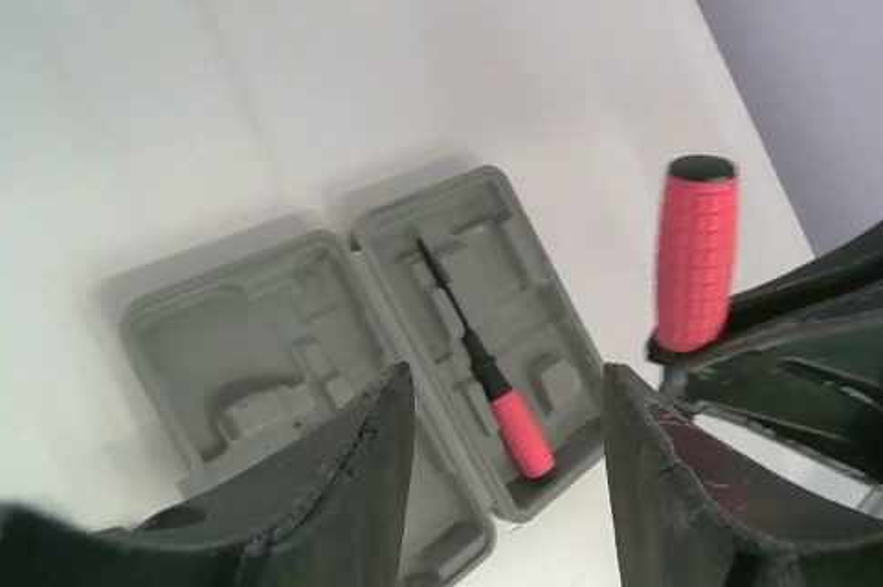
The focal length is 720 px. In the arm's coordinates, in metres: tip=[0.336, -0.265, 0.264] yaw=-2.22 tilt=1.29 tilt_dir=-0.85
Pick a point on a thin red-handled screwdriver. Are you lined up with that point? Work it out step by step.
Thin red-handled screwdriver: pixel (525, 444)
Spot straight below the gripper: (217, 484)
Error right in the image ~ 0.168 m
Error up in the image ~ 0.030 m
Image right, in the arm's axes = (cos(yaw), sin(yaw)) = (cos(-2.22), sin(-2.22)) = (-0.605, -0.797)
Image up, in the arm's axes = (-sin(yaw), cos(yaw)) = (0.797, -0.605)
Move = error right * image right + error up * image up = 0.168 * (-0.605, -0.797) + 0.030 * (0.797, -0.605) = (-0.078, -0.152) m
Goal = tip + move = (0.336, -0.265) + (-0.078, -0.152) = (0.258, -0.417) m
Distance to move = sqrt((-0.078)**2 + (-0.152)**2) = 0.171 m
Lined up (within 0.02 m)? 0.171 >= 0.02, so no
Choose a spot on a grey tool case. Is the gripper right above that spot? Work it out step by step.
Grey tool case: pixel (252, 349)
Spot straight below the gripper: (217, 484)
Error right in the image ~ 0.008 m
Error up in the image ~ 0.067 m
Image right, in the arm's axes = (cos(yaw), sin(yaw)) = (cos(-2.22), sin(-2.22)) = (-0.605, -0.797)
Image up, in the arm's axes = (-sin(yaw), cos(yaw)) = (0.797, -0.605)
Move = error right * image right + error up * image up = 0.008 * (-0.605, -0.797) + 0.067 * (0.797, -0.605) = (0.049, -0.047) m
Goal = tip + move = (0.336, -0.265) + (0.049, -0.047) = (0.385, -0.312) m
Distance to move = sqrt(0.049**2 + (-0.047)**2) = 0.068 m
Lined up (within 0.02 m)? 0.068 >= 0.02, so no
